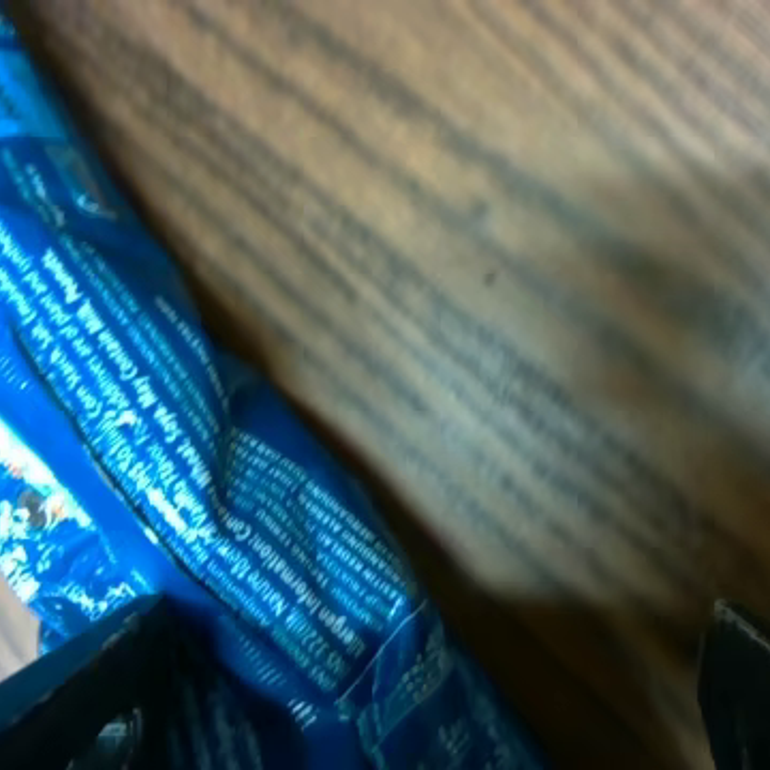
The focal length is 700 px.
jaw tip to the blue packet at <144, 480> distance ... 0.044m
